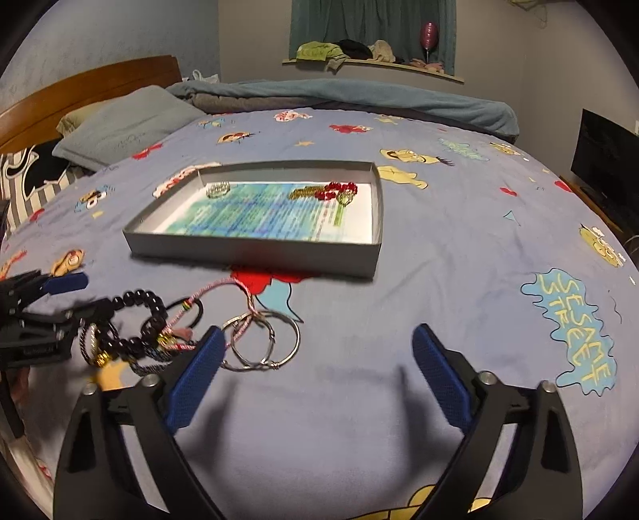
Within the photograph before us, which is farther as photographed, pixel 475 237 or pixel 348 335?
pixel 475 237

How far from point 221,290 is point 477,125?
3.856 ft

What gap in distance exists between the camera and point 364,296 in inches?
7.47

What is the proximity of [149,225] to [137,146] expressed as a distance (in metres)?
0.619

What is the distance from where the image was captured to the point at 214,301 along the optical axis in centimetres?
19.2

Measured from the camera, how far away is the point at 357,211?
0.284 meters

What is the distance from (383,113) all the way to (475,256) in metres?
0.966

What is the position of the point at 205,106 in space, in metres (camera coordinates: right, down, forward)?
(-0.575, -0.804, 0.992)

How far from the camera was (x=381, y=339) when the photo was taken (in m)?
0.156

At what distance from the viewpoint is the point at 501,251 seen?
0.733ft

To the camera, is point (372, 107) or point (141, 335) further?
point (372, 107)

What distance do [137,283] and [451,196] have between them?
429 millimetres

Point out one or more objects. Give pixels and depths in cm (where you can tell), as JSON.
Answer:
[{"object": "grey shallow box", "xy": [255, 250], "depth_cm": 20.5}, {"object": "blue cartoon sheet", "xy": [459, 240], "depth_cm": 24.0}, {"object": "folded blanket", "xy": [339, 96], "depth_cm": 92.0}, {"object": "black bead bracelet", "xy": [133, 301]}, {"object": "wooden headboard", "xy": [79, 88]}]

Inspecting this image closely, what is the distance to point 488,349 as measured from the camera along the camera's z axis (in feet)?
0.461

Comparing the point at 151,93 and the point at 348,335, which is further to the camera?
the point at 151,93

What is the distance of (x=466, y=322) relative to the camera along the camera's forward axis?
0.530 feet

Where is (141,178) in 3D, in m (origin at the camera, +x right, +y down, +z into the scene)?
(-0.405, -0.193, 0.440)

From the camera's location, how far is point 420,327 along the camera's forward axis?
106mm
